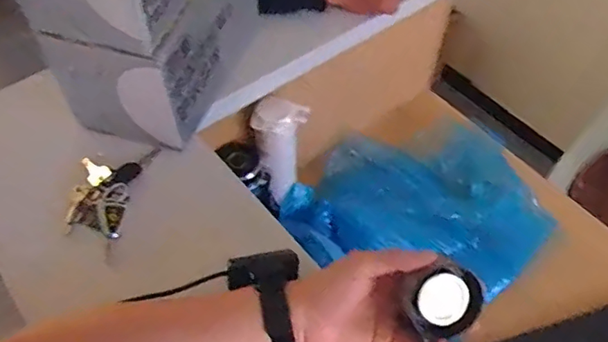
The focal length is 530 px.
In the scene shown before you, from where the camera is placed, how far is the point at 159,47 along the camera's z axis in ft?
1.753

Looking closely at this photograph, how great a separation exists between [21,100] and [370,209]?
563 mm

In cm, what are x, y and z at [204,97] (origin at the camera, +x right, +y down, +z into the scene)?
(-12.4, -9.1, 66.2)

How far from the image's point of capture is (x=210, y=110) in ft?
2.252

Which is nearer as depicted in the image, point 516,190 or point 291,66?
point 291,66

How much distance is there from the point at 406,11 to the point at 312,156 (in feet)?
1.035

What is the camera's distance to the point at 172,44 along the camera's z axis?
55.0cm

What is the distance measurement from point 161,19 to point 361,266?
0.305 metres

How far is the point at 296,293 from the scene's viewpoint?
480mm

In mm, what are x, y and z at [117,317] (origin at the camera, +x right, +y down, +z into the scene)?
(-163, 128, 463)

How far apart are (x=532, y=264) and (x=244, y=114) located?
1.839 feet

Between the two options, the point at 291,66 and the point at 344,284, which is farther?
the point at 291,66

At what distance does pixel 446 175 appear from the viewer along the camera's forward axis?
979mm

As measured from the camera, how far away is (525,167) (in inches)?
37.61

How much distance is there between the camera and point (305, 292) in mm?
480

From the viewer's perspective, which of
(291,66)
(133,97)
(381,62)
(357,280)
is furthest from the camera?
(381,62)

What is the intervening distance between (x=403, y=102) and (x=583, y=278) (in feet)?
1.466

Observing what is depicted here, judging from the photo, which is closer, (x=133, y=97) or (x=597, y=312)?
(x=133, y=97)

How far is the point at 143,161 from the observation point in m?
0.651

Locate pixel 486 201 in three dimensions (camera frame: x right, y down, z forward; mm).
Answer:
(323, 55, 940)

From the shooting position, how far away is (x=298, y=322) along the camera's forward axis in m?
0.480

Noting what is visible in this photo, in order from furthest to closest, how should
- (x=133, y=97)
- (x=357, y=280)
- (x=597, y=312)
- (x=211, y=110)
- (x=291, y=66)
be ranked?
1. (x=597, y=312)
2. (x=291, y=66)
3. (x=211, y=110)
4. (x=133, y=97)
5. (x=357, y=280)

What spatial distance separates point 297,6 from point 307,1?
18 millimetres
